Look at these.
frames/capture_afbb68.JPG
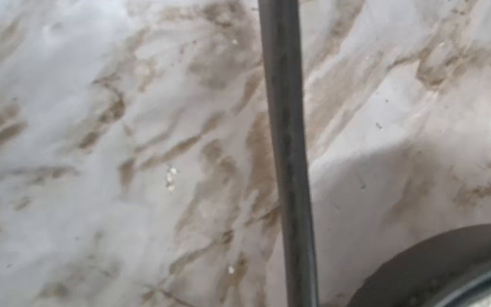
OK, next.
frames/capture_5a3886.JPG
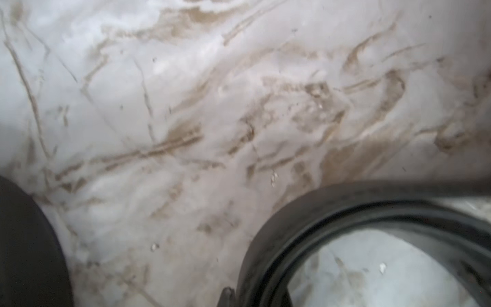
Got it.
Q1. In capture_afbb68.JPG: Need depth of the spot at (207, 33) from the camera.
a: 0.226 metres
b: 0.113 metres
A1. b

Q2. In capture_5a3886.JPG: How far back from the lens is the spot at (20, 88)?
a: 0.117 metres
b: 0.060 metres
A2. a

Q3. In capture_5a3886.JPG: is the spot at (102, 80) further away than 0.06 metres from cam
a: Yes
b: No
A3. a

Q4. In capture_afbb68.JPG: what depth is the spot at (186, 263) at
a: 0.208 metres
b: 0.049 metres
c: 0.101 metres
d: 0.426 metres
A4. c

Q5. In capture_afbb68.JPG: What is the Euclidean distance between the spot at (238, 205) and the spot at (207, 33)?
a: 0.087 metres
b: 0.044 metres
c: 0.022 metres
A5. b

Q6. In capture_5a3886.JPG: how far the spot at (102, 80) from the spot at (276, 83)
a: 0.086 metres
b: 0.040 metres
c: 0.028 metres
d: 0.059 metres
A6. a

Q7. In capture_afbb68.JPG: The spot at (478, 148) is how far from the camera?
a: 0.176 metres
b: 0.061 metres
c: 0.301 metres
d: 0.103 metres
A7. d

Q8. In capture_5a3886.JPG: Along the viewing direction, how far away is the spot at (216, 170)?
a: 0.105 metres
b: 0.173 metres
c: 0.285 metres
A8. a

